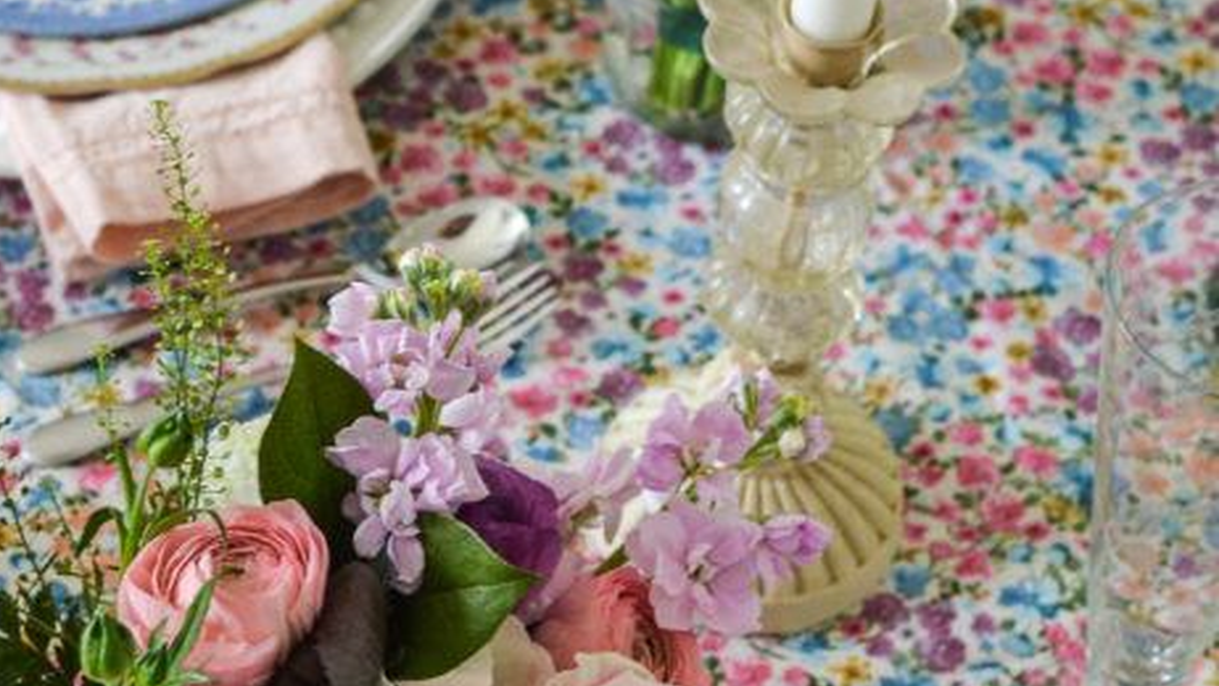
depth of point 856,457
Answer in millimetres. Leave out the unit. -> 1191
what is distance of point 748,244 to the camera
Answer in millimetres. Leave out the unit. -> 1145
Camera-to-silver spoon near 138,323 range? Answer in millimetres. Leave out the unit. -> 1230
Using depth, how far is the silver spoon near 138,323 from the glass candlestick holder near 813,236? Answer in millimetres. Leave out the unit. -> 217
